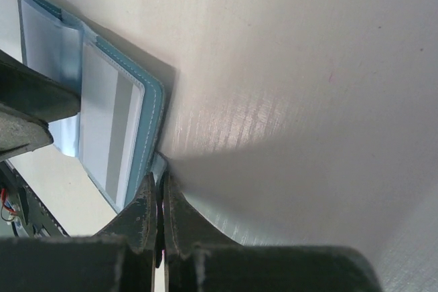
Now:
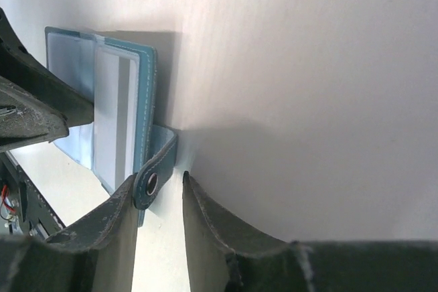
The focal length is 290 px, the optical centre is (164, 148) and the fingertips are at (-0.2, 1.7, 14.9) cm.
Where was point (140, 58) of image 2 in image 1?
[145, 90]
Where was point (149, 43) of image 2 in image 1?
[155, 74]
